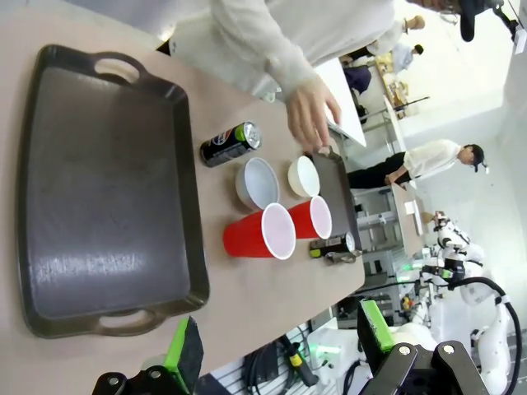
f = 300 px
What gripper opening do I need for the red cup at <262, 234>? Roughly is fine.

8 cm

